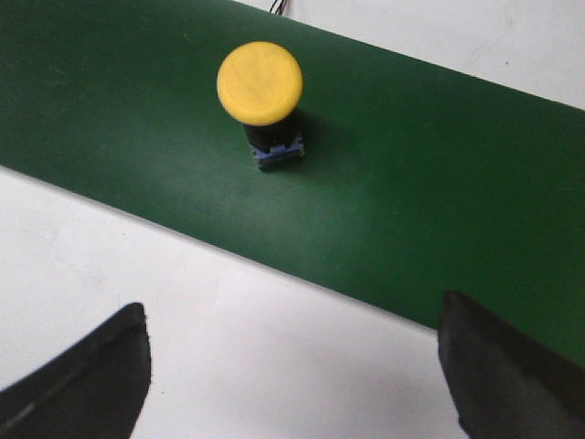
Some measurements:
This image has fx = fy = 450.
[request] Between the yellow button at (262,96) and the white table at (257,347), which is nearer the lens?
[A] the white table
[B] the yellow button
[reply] [B] the yellow button
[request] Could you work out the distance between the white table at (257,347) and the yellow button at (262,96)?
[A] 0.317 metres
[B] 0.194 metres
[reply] [B] 0.194 metres
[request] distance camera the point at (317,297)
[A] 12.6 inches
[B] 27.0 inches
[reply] [A] 12.6 inches
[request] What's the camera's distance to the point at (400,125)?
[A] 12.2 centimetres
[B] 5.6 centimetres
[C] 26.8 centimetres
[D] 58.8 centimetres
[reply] [C] 26.8 centimetres
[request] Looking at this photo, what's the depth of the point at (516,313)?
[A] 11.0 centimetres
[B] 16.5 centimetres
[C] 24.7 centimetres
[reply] [C] 24.7 centimetres
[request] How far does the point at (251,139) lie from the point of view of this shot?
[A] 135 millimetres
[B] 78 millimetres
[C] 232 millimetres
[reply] [C] 232 millimetres
